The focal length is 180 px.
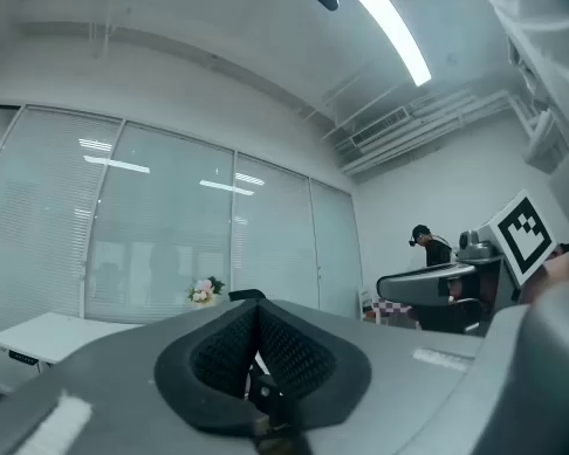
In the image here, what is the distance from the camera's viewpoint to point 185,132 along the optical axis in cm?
129.3

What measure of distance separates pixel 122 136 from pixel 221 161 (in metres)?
0.903

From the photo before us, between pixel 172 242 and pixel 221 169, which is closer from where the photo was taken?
pixel 172 242

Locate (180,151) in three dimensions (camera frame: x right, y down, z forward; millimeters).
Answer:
(-878, -652, 1270)

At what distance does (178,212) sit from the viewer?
1193mm

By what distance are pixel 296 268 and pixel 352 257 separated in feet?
3.850

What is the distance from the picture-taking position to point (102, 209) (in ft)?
2.711

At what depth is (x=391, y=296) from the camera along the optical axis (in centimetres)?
17.6

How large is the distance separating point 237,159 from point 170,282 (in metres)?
1.263

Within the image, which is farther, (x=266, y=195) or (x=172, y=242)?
(x=266, y=195)

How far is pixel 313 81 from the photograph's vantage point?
187.8 centimetres

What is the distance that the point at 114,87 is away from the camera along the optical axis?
33.94 inches

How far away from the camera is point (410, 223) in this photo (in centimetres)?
239.9

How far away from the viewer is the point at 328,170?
105.38 inches

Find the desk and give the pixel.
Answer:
[48,335]

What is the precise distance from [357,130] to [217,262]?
288.9 cm

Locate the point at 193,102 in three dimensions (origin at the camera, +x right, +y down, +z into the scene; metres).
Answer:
(-0.896, -1.280, 1.395)

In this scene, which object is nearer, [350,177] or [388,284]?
[388,284]
